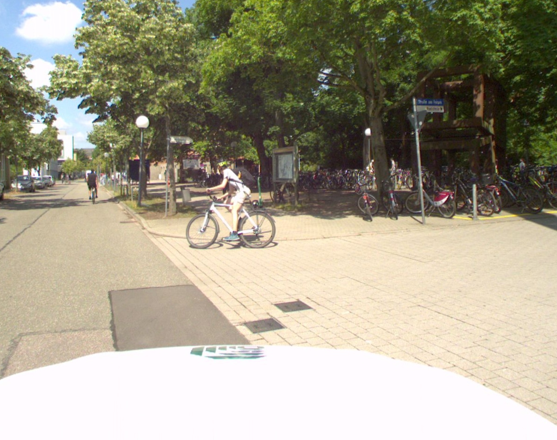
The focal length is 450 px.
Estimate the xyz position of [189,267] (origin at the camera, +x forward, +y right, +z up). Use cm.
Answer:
(727, -147, -74)

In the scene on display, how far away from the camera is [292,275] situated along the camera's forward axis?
6695mm

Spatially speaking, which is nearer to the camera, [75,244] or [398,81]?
[75,244]

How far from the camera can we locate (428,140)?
17.9 m

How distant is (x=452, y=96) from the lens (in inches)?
797

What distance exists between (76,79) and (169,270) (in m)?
15.8

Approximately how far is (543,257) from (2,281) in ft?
26.1

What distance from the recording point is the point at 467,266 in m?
6.95

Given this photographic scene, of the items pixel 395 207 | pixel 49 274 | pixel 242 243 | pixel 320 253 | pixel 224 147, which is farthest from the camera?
pixel 224 147

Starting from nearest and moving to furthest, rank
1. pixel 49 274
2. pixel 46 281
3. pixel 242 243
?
pixel 46 281 → pixel 49 274 → pixel 242 243

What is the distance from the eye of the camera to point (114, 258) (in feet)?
26.0

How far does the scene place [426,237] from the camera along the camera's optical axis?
9192mm

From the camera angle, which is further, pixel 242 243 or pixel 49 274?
pixel 242 243

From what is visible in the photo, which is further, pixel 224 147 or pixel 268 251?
pixel 224 147

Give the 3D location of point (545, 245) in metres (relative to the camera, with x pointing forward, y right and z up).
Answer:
(8.30, 4.36, -0.37)

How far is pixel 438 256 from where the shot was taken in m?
7.67

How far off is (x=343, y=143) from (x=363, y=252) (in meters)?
38.8

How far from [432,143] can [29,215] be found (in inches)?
607

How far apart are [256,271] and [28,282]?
10.8ft

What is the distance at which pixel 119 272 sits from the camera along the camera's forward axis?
22.4 ft

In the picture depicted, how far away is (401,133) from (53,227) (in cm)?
3930

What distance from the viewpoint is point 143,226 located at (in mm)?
13195

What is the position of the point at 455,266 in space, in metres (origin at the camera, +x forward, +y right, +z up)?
(7.04, 2.49, -0.62)
